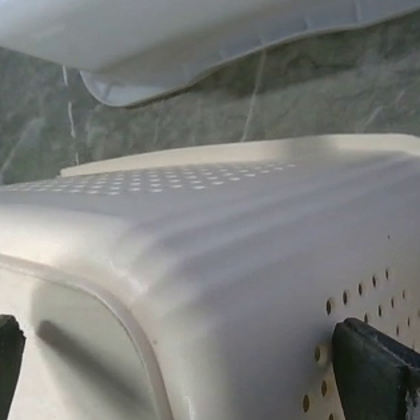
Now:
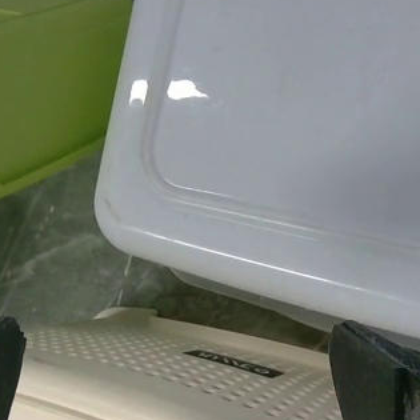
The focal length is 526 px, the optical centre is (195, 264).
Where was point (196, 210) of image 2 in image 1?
out of view
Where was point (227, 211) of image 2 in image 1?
out of view
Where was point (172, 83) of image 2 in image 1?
out of view
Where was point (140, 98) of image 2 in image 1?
out of view
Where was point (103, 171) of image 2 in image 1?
out of view
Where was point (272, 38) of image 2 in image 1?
out of view
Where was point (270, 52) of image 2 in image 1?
out of view
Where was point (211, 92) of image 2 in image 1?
out of view
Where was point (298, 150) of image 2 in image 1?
out of view
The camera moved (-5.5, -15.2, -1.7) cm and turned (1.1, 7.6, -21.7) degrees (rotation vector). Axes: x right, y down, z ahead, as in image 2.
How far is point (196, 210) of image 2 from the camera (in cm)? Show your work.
Match in image 1: out of view, so can't triangulate
Depth ≈ 26.0 cm
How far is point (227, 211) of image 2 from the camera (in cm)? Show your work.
Match in image 1: out of view, so can't triangulate
Depth ≈ 25.2 cm
